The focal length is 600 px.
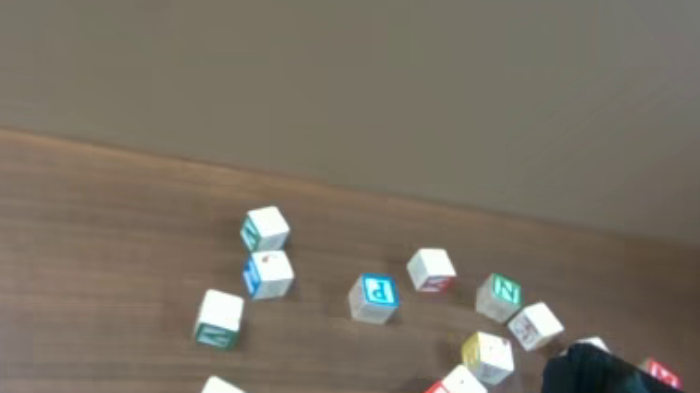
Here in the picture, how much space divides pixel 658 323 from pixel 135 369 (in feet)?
1.818

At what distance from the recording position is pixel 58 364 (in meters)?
0.407

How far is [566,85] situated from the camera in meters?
0.606

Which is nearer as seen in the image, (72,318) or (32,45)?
(72,318)

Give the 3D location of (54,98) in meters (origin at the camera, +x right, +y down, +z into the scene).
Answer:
(-0.272, -0.090, 0.518)

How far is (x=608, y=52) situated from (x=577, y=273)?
25.1cm

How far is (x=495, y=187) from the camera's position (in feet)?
2.292

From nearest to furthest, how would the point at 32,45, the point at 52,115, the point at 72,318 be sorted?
the point at 72,318
the point at 32,45
the point at 52,115

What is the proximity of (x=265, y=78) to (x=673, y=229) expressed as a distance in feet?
1.863

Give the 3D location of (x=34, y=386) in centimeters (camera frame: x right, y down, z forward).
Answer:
(-21.6, 13.1, 39.2)

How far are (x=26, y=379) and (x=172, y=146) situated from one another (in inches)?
10.33

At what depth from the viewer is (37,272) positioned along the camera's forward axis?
44.8 centimetres

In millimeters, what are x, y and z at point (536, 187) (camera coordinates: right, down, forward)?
(207, -12, 709)

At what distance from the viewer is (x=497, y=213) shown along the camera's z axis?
0.728 meters

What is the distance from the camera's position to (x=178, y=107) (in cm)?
54.9

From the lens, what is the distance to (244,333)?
0.487 meters

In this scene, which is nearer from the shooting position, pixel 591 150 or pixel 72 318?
pixel 72 318

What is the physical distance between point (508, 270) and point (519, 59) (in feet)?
0.737

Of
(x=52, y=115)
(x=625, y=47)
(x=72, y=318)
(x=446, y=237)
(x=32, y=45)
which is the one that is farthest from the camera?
(x=446, y=237)

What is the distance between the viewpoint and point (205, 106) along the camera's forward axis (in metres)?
0.552

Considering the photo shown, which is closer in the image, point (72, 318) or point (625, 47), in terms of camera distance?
point (72, 318)

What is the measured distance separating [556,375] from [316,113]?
0.497 meters

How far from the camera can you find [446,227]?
67.5 cm
